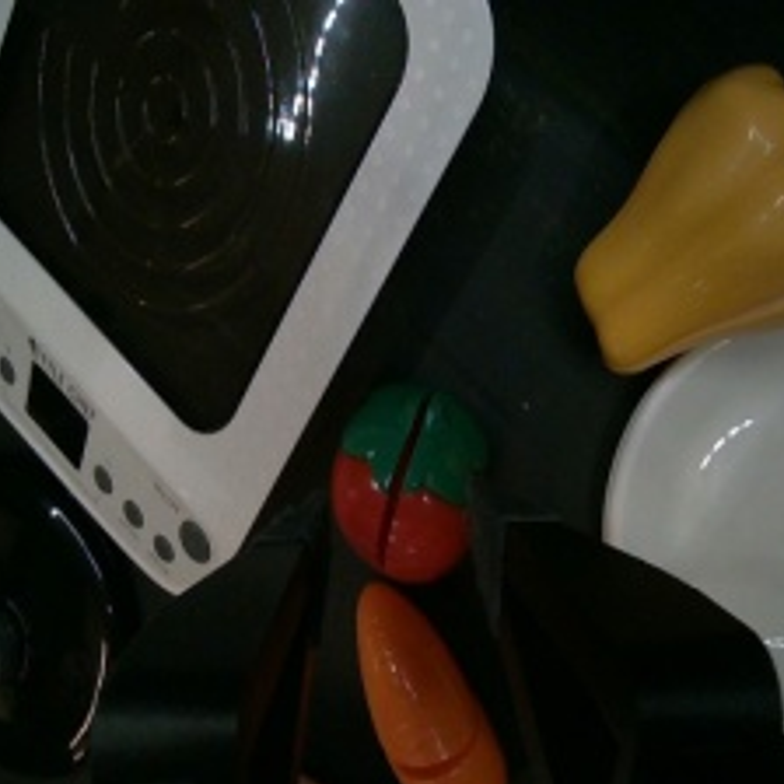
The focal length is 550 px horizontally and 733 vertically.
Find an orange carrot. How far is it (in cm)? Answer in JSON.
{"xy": [421, 719], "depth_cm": 18.0}
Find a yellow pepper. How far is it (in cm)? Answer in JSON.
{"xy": [701, 218], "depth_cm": 14.1}
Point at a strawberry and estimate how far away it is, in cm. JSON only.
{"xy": [407, 484], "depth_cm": 16.6}
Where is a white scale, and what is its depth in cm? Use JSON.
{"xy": [204, 211], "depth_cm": 17.7}
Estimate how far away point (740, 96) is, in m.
0.14
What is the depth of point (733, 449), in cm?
17.8
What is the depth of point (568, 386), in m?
0.19
